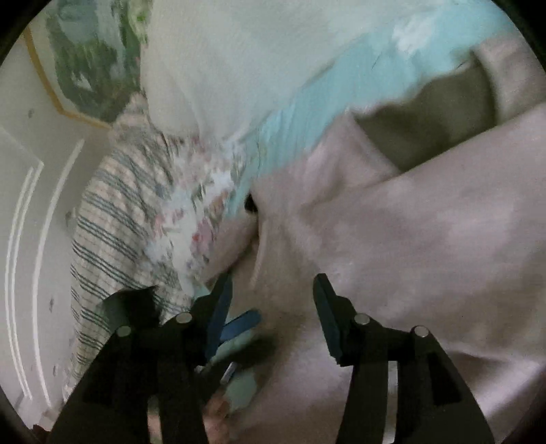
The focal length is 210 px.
**Question:** Give me the range from the camera to the spot at 285,266.
**Answer:** The spot at 285,266 lies at roughly 21.3 cm from the camera.

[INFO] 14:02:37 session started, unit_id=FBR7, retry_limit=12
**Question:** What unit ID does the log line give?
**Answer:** The unit ID in the log line is FBR7.

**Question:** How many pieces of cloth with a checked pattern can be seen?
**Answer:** Just one

**Question:** From the camera, how far is the striped plaid cloth at 119,222?
**Answer:** The striped plaid cloth at 119,222 is at a depth of 46.8 cm.

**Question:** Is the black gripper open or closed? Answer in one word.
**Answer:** Open

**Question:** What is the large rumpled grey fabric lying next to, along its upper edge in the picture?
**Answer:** The grey fabric is lying next to a teal-blue surface.

